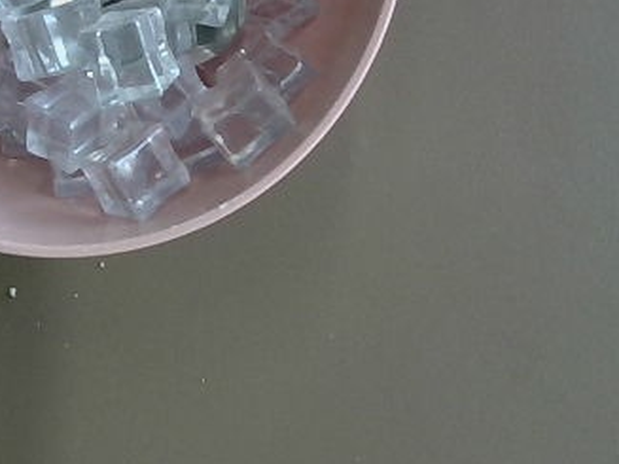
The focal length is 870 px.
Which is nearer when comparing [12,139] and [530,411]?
[12,139]

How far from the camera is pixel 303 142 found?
255 mm

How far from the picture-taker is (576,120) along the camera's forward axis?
0.363 meters

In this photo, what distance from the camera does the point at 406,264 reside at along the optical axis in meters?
0.362

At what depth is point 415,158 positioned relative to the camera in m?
0.357

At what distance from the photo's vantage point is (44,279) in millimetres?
345

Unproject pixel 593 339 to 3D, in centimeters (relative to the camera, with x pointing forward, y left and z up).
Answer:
(37.6, -11.4, -4.3)

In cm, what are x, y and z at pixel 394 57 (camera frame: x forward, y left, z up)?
(35.0, -3.4, 6.9)

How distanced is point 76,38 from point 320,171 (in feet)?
0.424

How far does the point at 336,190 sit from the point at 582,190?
0.324ft

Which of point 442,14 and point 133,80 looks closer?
point 133,80

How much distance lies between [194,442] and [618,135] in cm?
21.1

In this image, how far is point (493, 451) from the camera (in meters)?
0.377

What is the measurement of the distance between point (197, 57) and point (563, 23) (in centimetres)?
16.2

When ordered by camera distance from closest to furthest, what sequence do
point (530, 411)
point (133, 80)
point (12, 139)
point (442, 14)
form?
point (133, 80)
point (12, 139)
point (442, 14)
point (530, 411)

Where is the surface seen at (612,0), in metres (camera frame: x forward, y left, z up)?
(0.358, -0.119, 0.092)

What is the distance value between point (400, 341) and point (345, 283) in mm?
33

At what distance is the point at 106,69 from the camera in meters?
0.255

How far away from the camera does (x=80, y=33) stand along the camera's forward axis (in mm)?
252

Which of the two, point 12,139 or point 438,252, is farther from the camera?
point 438,252

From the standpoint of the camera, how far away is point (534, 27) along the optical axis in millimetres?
356

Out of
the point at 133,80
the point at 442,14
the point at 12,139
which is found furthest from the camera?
the point at 442,14
